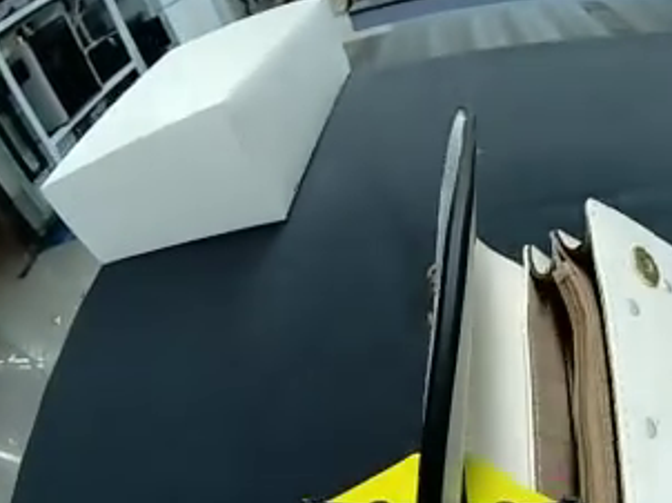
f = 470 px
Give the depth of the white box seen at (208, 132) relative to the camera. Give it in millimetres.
436mm.
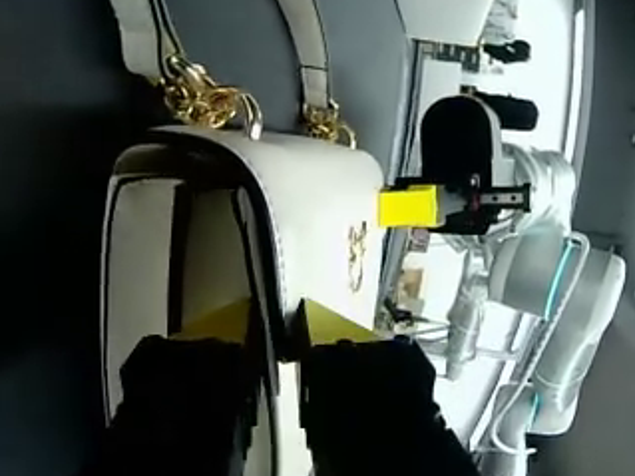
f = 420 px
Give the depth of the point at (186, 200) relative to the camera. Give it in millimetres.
109mm.
